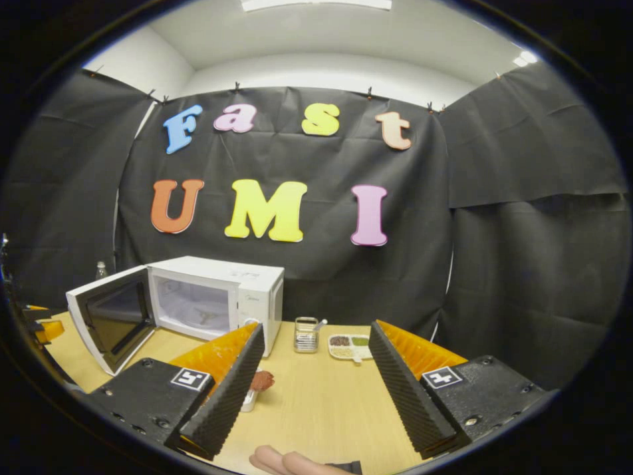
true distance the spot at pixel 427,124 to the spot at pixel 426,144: 7.2 inches
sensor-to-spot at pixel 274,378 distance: 16.7 inches
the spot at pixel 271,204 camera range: 38.0 inches
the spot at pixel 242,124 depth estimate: 37.6 inches
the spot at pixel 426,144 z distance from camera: 38.5 inches
